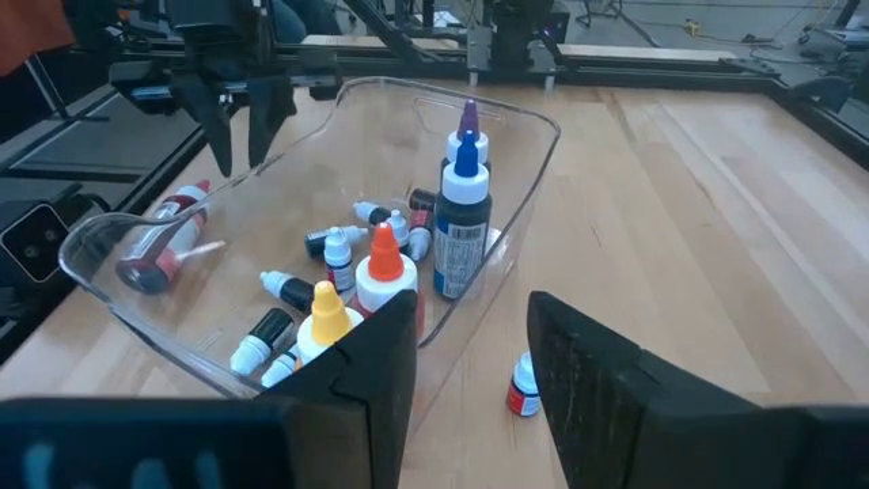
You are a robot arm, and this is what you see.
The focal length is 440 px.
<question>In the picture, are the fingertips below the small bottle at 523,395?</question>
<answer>no</answer>
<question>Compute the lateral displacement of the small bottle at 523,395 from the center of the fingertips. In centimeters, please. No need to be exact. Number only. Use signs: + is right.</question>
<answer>+4</answer>
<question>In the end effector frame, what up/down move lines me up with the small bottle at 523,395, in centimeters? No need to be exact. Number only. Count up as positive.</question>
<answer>-10</answer>
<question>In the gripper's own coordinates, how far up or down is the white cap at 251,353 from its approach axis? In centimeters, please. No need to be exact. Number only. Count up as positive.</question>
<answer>-9</answer>
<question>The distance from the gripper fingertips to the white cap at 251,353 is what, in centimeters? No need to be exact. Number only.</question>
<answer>19</answer>
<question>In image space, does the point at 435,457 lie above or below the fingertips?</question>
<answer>below</answer>
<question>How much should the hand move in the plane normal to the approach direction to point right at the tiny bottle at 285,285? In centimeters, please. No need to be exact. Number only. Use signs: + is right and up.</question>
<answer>[-11, -8]</answer>
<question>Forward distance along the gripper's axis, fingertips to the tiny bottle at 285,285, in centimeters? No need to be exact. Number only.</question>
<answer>17</answer>
